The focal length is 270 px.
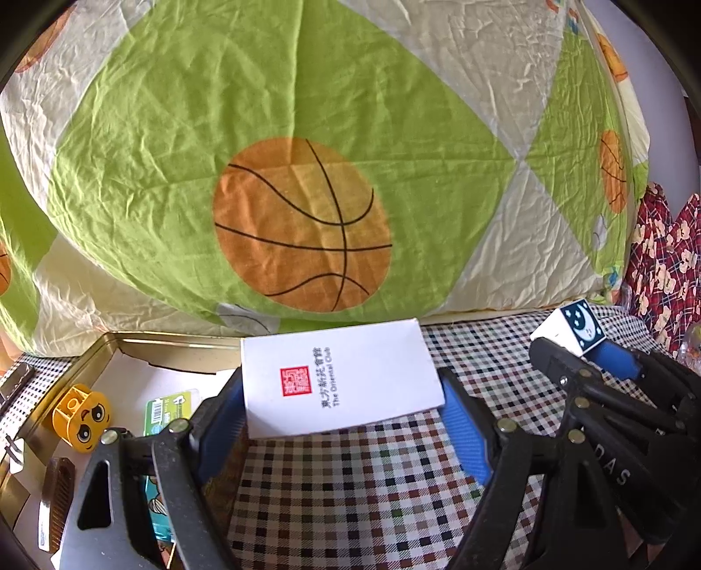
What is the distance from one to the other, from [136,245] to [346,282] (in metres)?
0.205

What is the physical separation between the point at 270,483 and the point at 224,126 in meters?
0.264

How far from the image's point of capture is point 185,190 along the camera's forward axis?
7.08 inches

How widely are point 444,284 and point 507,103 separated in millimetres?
224

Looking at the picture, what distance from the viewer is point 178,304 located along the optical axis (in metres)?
0.244

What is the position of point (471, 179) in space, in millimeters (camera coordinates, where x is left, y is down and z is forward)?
(-127, -118, 223)

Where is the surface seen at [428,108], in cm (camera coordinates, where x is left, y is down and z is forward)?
(-7.7, -17.2, 18.7)

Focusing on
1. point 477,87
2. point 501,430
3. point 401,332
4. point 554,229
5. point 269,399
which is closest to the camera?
point 501,430

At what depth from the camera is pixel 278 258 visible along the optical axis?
0.719 feet

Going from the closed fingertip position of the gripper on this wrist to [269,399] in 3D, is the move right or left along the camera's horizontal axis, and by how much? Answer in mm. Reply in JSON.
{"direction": "left", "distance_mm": 26}

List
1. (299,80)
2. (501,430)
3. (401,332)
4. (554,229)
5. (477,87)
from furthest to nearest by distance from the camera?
1. (554,229)
2. (477,87)
3. (299,80)
4. (401,332)
5. (501,430)

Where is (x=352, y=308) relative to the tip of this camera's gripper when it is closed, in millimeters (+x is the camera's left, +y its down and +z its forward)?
(-9, -26, 128)

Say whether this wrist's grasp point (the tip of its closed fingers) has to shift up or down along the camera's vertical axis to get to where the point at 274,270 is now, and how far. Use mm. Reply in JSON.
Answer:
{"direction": "up", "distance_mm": 59}

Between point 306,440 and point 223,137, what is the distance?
9.58 inches

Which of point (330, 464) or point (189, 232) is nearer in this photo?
point (330, 464)

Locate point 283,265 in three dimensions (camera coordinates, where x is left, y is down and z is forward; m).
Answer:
(0.050, -0.029, 0.222)

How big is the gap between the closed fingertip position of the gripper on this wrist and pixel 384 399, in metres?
0.041

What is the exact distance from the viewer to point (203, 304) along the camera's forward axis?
24.2 cm

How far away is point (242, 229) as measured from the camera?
203 mm

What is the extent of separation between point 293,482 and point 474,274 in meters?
0.263

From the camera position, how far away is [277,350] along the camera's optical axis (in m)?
0.099

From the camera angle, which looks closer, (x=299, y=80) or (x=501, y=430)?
(x=501, y=430)

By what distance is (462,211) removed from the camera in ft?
0.771

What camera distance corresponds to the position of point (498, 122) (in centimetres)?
20.0

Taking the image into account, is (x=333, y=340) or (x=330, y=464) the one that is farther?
(x=330, y=464)

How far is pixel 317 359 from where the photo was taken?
0.098 metres

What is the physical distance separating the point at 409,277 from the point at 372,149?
124 millimetres
